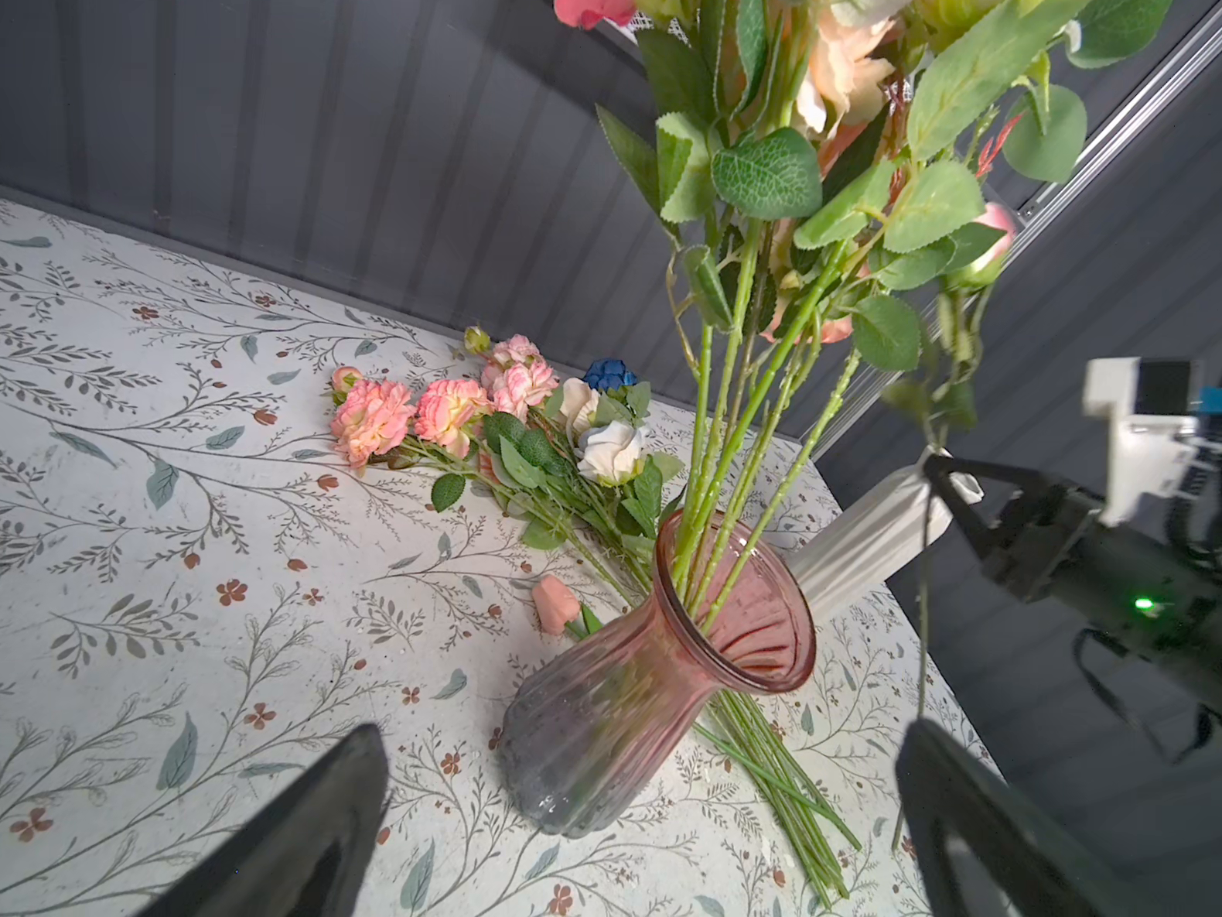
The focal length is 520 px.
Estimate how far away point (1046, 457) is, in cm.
73.2
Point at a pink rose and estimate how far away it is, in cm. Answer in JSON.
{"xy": [371, 422], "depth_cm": 41.1}
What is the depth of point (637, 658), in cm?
27.0
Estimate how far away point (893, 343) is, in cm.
23.8
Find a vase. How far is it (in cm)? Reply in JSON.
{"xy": [603, 712], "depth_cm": 28.6}
